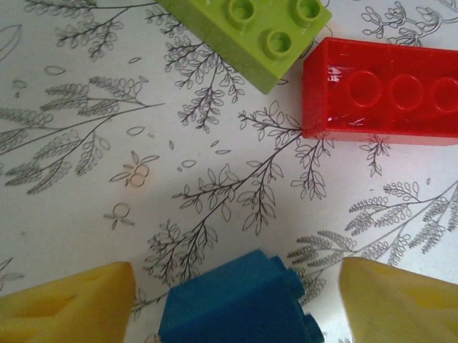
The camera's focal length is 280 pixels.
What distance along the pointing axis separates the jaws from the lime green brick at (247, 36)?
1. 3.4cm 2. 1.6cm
1.
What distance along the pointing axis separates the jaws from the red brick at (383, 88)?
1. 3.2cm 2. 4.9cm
1.
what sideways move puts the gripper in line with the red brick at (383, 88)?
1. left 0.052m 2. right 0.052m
2.
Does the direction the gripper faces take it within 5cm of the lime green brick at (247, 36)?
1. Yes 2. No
2.
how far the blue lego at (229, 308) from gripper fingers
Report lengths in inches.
0.7in.
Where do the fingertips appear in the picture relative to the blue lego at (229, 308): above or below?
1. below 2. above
2.
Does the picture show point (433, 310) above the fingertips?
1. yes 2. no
2.
